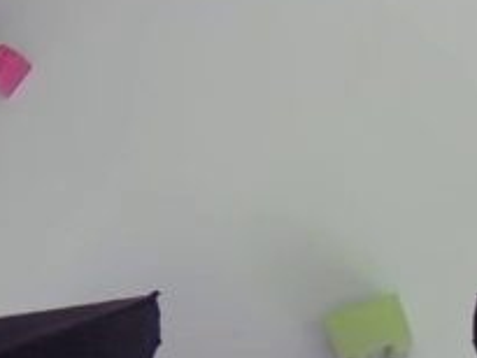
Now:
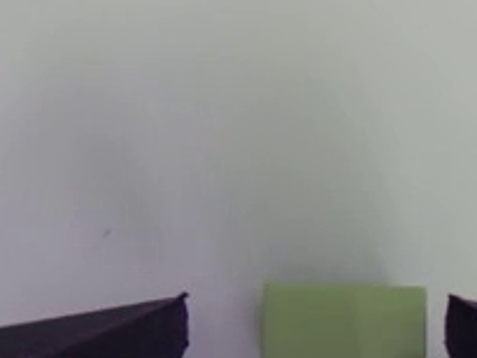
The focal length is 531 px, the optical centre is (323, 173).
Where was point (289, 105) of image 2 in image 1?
[308, 232]
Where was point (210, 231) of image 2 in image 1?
[292, 312]
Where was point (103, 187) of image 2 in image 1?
[225, 311]
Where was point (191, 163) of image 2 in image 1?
[269, 282]
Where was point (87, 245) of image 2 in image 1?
[228, 344]
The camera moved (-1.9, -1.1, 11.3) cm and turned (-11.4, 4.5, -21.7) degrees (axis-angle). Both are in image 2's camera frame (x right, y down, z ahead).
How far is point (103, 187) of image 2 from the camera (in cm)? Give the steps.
Match in image 1: (225, 311)
Lens distortion: too large to triangulate
Depth ≈ 13.7 cm
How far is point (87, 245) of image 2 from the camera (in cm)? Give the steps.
Match in image 1: (228, 344)
Lens distortion: too large to triangulate
Depth ≈ 13.2 cm
